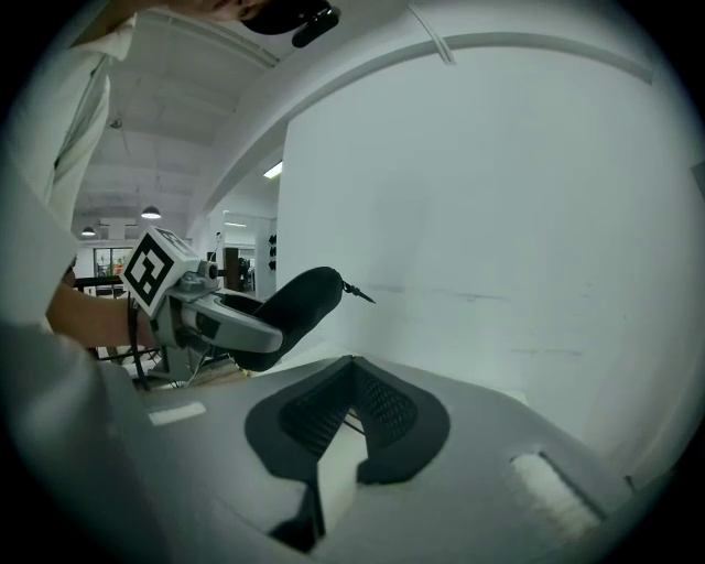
What's the range from the camera to the point at (437,187)?
Looks like 17.2 inches.
Which object, the point at (481,344) or the point at (349,131), has more distance to the camera?
It's the point at (349,131).
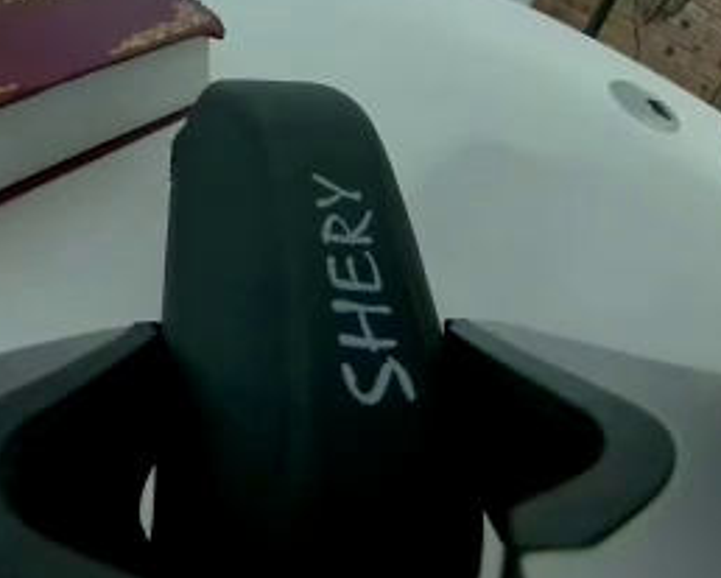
What's the range from the camera to the point at (278,154)?
Looks like 4.4 inches.
Which object, the point at (487,286) or the case at (306,372), has more distance to the camera?
It's the point at (487,286).
